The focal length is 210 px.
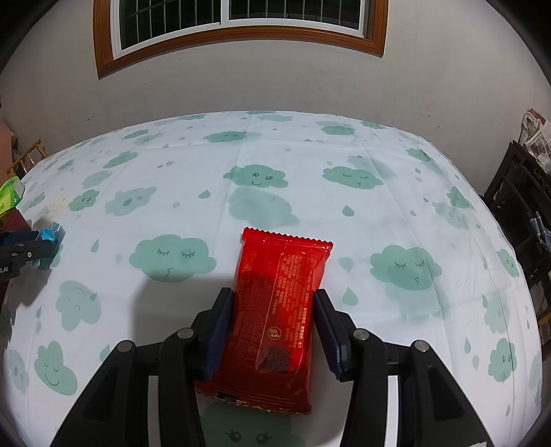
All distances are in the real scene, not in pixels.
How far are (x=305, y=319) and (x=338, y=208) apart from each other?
0.115 meters

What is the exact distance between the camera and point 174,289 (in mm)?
129

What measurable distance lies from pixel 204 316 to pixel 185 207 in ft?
0.406

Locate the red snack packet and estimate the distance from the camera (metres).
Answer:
(279, 309), 0.103 metres

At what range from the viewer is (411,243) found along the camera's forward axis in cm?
15.8

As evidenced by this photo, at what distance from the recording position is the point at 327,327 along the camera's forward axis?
0.082m

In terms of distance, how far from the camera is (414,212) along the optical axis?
18.5cm

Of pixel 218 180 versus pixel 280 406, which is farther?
pixel 218 180

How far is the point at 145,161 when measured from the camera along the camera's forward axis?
24.4 cm

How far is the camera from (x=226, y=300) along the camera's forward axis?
0.325ft

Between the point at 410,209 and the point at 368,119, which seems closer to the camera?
the point at 410,209

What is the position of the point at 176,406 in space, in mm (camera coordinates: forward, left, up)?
(40, 26, -46)

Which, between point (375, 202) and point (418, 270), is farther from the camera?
point (375, 202)

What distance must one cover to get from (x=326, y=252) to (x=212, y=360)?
9.5 cm

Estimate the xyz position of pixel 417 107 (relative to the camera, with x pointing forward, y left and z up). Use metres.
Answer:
(0.793, -0.809, 0.724)

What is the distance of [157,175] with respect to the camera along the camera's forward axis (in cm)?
21.9

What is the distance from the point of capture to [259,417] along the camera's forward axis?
0.081 m

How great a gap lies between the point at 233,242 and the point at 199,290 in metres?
0.044

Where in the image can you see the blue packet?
[52,236]
